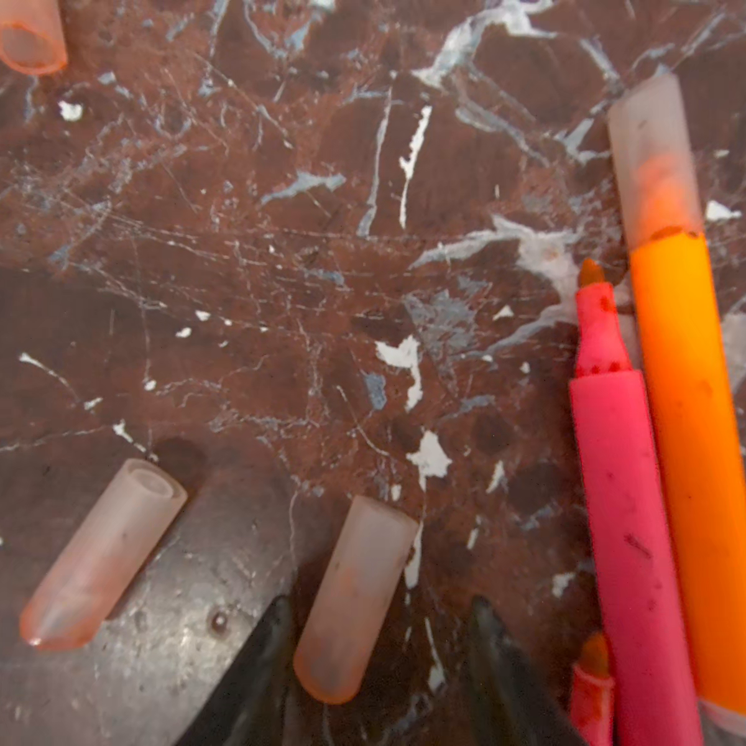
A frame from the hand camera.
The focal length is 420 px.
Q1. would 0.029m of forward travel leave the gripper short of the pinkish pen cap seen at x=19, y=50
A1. yes

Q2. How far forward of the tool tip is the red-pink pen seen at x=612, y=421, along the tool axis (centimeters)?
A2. About 1.5cm.

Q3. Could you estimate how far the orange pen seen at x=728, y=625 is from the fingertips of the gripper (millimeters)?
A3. The fingertips are 74mm from the orange pen seen at x=728, y=625.

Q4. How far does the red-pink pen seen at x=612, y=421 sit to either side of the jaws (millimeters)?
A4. Maybe 53mm right.

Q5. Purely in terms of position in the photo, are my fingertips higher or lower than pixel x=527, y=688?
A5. The fingertips are higher in the photo.

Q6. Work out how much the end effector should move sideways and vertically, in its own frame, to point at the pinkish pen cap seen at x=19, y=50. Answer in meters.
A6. Aligning the claw with the pinkish pen cap seen at x=19, y=50 in the tool frame takes 0.088m left and 0.109m up.

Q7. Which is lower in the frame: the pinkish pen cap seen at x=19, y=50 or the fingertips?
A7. The fingertips are lower in the frame.

